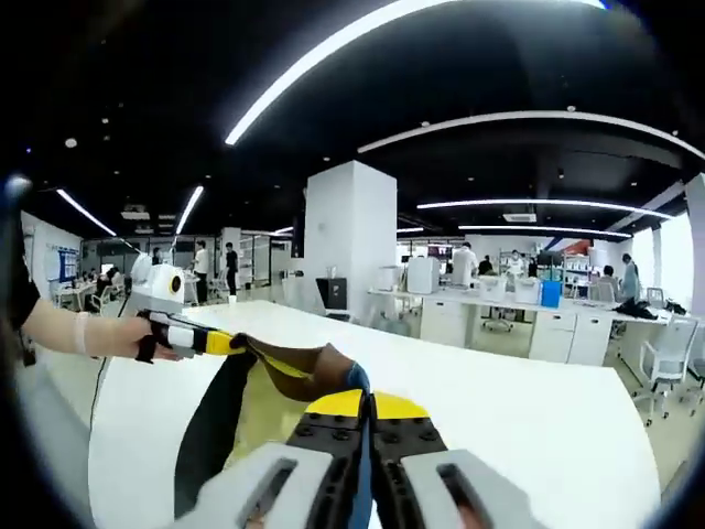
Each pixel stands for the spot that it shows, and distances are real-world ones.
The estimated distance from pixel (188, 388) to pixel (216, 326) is sixty-three centimetres.
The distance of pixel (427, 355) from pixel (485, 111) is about two hundred fifty-seven centimetres.
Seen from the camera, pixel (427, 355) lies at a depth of seventy-nine centimetres.
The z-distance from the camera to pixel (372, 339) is ninety-seven centimetres.
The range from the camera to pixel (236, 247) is five hundred eight centimetres.
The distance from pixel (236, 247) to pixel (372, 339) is five hundred thirty centimetres.
